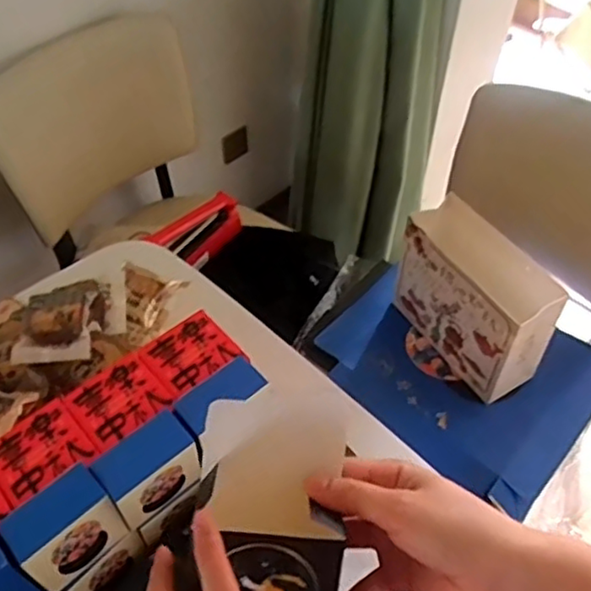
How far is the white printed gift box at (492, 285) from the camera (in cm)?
108.8
